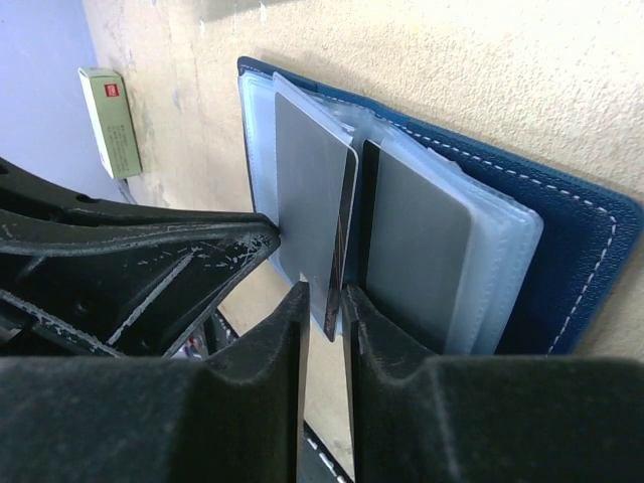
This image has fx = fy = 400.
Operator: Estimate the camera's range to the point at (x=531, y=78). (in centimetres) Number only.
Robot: 8.3
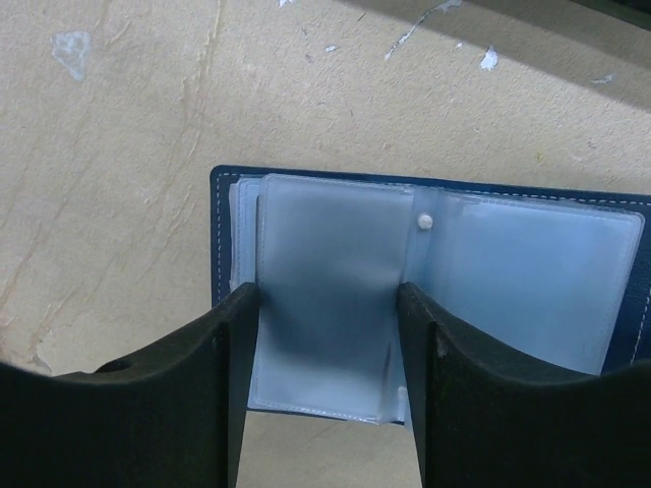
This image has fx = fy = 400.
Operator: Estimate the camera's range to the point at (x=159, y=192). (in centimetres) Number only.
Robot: 15.9
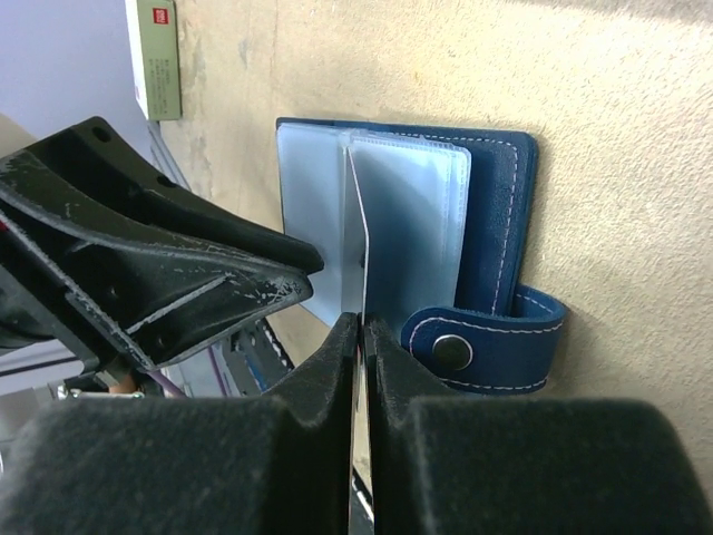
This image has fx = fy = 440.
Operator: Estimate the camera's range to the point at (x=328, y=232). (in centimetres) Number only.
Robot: 19.8
